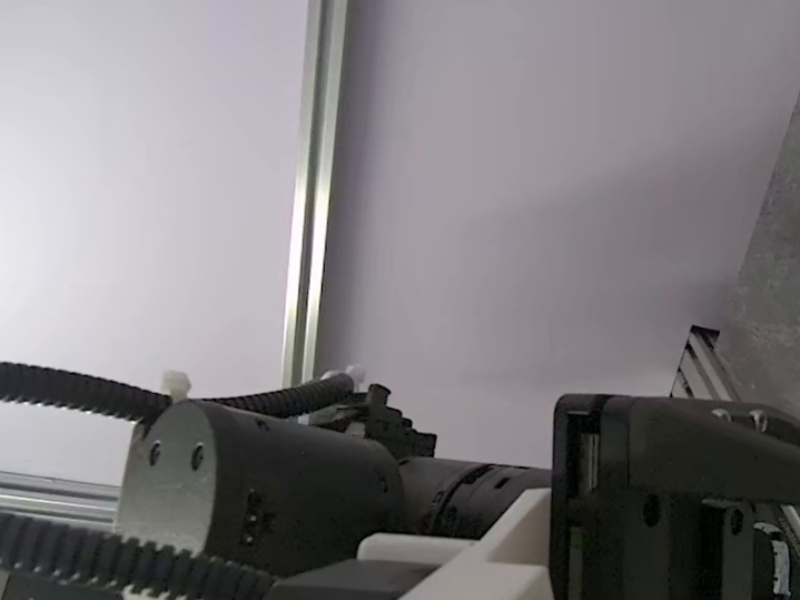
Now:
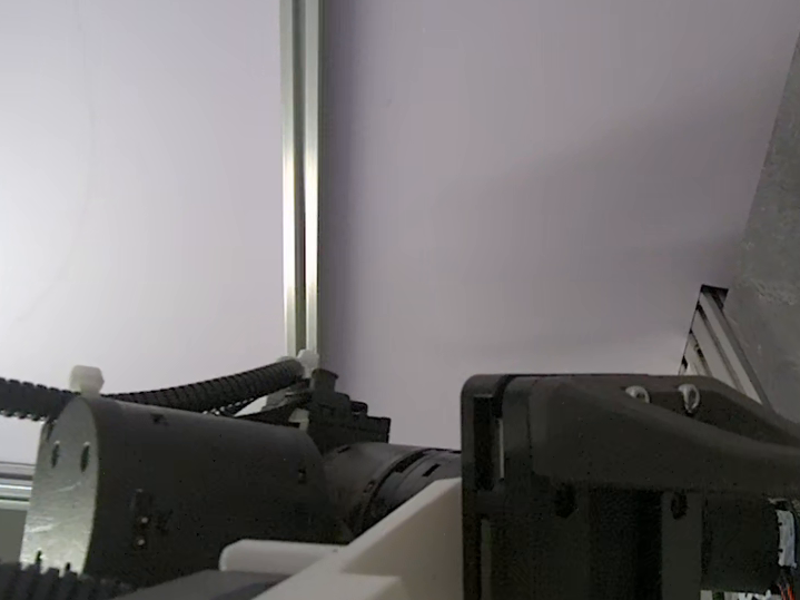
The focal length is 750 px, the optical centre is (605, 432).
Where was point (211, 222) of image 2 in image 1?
[216, 237]
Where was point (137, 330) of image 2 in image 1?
[130, 346]
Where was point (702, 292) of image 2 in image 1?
[692, 332]
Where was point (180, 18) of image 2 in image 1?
[203, 38]
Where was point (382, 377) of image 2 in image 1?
hidden
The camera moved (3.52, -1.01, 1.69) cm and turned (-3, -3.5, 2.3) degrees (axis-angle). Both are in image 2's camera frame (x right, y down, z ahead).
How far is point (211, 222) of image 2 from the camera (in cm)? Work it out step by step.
Same point in image 1: (216, 237)
Lens distortion: small, but non-square pixels can throw off triangulation
Estimated depth ≈ 66.4 cm
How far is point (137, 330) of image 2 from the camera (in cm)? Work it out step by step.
Same point in image 1: (130, 346)
Lens distortion: small
With the camera's turn undone = (130, 346) rotated by (3, 3.5, -2.3) degrees = (185, 327)
Shift in x = 185 - 137 = 48 px
Pixels from centre = 185 - 605 = -420 px
Depth = (focal length * move right - pixels from centre * move ahead) / shift = (750 * 3.52 - (-420) * 1.69) / 48 = (2640 - (-709.8)) / 48 = 3349.8 / 48 = 69.8 cm
